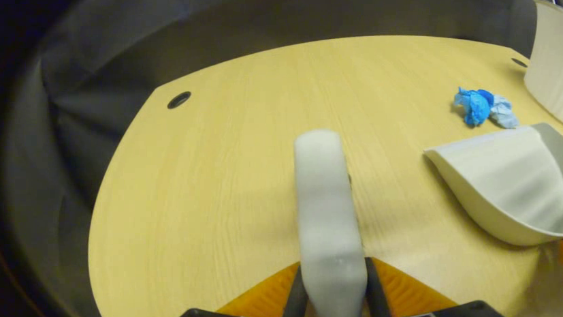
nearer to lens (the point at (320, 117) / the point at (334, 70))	The point at (320, 117)
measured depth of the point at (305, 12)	367 mm
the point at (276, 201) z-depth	192 mm
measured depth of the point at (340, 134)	227 mm
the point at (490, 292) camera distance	79 mm
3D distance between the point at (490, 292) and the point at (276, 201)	217 mm
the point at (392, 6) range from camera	344 mm
